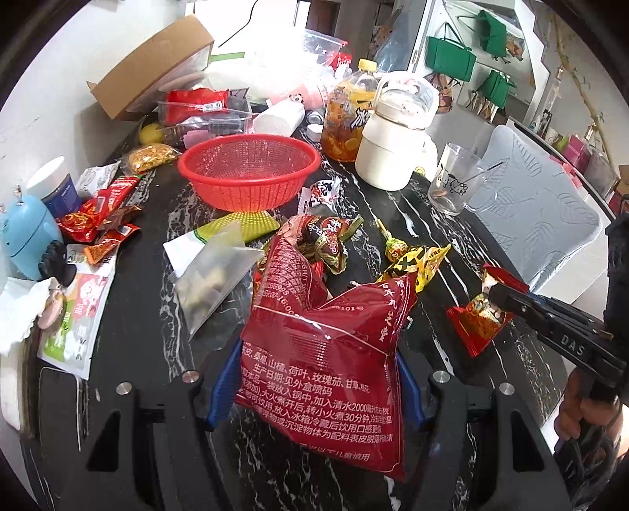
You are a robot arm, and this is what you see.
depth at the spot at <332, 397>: 7.4 cm.
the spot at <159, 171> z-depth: 32.6 cm.
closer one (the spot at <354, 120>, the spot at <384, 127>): The spot at <384, 127>.
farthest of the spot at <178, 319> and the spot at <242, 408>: The spot at <178, 319>.
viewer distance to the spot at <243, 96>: 50.5 cm.
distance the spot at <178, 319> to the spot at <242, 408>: 9.5 cm.
